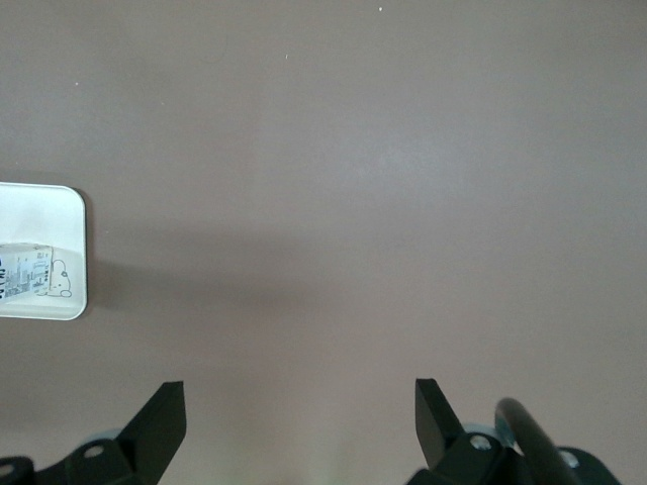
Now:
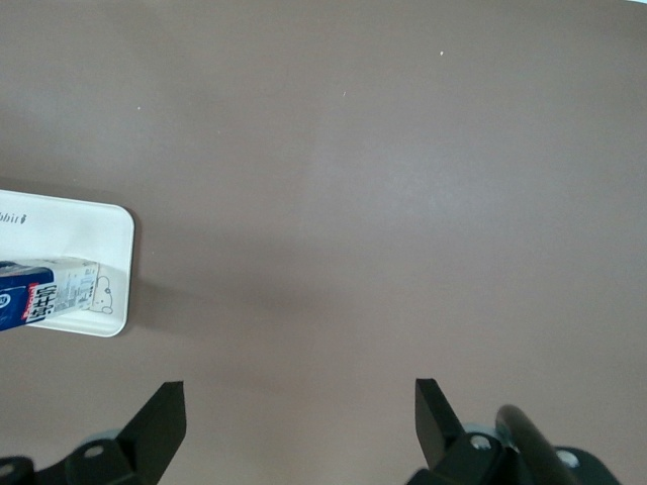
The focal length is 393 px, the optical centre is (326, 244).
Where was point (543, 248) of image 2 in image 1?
[492, 197]
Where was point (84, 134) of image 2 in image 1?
[21, 115]
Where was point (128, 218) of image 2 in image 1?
[78, 199]
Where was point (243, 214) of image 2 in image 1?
[195, 186]
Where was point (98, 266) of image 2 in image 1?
[51, 249]
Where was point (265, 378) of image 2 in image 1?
[232, 347]
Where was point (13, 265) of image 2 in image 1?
out of view
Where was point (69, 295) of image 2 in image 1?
[21, 279]
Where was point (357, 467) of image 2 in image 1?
[329, 425]
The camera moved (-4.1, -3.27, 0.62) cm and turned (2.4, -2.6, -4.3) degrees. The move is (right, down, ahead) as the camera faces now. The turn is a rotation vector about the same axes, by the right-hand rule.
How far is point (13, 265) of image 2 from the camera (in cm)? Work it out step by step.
Same point in image 1: out of view, so can't triangulate
Estimated depth ≈ 51.7 cm
